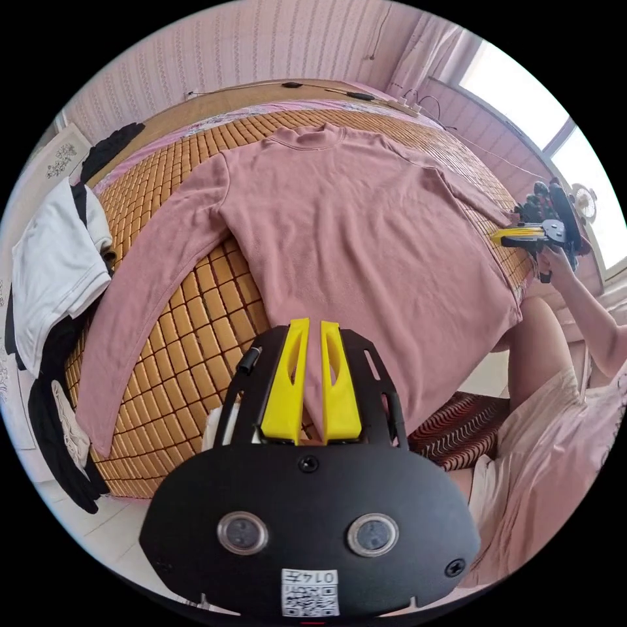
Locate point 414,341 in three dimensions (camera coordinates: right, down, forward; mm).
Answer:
(126, 28, 217)

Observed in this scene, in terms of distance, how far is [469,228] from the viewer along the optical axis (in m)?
0.282

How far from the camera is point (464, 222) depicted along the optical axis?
11.17 inches

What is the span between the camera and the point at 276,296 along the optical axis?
8.12 inches

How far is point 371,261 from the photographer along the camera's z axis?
23.5cm

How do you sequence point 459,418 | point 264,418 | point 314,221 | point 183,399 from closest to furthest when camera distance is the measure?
point 264,418
point 183,399
point 314,221
point 459,418

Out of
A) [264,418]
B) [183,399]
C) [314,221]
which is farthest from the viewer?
[314,221]

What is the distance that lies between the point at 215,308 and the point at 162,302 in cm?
7.9

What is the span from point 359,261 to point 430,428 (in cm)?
40.5

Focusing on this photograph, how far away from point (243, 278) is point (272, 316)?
62 mm

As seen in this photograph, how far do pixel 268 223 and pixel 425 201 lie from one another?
302 millimetres

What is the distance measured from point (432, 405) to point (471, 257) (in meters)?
0.277

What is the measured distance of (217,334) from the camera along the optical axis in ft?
0.640

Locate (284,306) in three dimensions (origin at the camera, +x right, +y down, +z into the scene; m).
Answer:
(-0.036, -0.016, 0.207)

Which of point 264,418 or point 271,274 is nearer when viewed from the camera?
point 264,418

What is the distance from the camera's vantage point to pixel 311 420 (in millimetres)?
187

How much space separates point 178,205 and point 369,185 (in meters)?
0.332

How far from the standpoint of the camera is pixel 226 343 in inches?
7.68

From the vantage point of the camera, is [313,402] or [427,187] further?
[427,187]

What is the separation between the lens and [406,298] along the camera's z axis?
229mm

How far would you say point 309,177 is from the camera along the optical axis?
0.842 feet

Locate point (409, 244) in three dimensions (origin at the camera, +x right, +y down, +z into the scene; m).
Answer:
(0.144, -0.117, 0.249)

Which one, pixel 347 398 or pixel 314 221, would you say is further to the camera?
pixel 314 221
